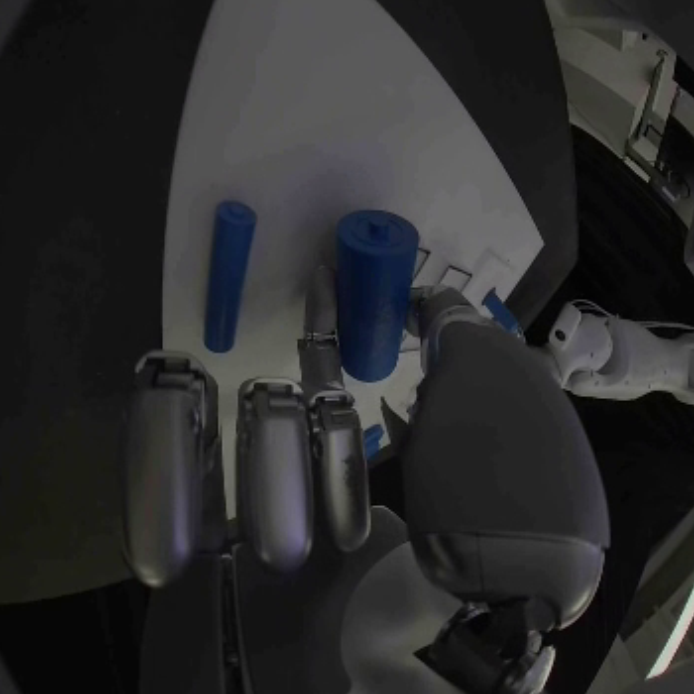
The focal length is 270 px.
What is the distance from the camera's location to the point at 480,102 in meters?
0.11

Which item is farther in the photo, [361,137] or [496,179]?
[496,179]

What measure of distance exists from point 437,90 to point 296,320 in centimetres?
11.8

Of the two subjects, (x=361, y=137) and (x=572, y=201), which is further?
(x=572, y=201)

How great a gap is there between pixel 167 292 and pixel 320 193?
0.07 m

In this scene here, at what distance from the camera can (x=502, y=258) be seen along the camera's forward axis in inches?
9.36

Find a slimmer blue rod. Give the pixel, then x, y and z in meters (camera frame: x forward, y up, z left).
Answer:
(229, 274), at (0.088, 0.020, 0.042)

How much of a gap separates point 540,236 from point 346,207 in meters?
0.29

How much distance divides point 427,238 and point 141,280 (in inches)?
6.14

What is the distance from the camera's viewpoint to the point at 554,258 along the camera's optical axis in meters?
0.37

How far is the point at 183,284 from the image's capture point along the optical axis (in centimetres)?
9.6

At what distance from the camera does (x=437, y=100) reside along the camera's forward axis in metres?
0.10

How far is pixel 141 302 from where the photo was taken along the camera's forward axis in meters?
0.09

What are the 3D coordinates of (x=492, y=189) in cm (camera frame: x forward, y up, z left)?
(16.2, 9.3, -10.4)

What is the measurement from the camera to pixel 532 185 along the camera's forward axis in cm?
18.8

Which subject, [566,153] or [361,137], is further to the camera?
[566,153]

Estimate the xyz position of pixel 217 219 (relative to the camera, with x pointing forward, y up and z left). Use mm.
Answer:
(80, 34, 44)

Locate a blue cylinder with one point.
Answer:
(375, 288)

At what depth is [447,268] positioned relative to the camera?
160mm
